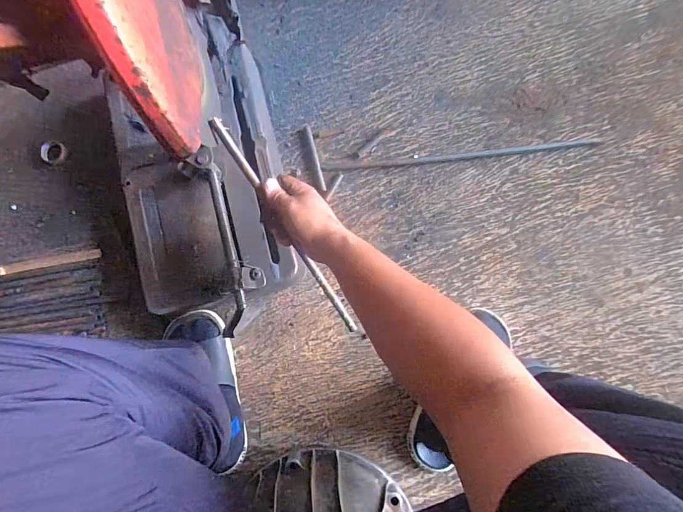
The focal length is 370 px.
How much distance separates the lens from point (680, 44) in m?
0.677

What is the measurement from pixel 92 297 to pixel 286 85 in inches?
20.40

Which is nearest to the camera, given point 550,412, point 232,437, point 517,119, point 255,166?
point 550,412

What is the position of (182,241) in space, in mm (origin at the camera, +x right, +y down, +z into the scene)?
(-261, -24, 603)

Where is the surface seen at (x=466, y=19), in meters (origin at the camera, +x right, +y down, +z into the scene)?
(0.234, -0.444, 0.698)

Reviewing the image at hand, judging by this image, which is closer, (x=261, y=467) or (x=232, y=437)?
(x=232, y=437)

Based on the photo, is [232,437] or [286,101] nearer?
[232,437]

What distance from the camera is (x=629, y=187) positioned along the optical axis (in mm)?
659

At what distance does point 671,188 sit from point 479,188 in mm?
320

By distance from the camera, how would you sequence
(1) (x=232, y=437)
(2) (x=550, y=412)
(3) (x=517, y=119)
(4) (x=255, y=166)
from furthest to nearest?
1. (3) (x=517, y=119)
2. (4) (x=255, y=166)
3. (1) (x=232, y=437)
4. (2) (x=550, y=412)

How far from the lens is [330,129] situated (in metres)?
0.681

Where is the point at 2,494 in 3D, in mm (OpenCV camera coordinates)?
(-218, 153, 236)

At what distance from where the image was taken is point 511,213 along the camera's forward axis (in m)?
0.656

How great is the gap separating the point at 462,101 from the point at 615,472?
62.5cm

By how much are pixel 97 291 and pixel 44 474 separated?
46.0 centimetres

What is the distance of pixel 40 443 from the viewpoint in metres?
0.262

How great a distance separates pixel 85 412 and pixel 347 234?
0.286 metres

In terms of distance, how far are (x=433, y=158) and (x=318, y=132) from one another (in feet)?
0.705

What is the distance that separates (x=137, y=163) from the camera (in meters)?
0.604

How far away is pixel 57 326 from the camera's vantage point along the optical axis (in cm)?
63.3

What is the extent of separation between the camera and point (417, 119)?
68.2cm

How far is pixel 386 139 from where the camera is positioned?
2.227 ft
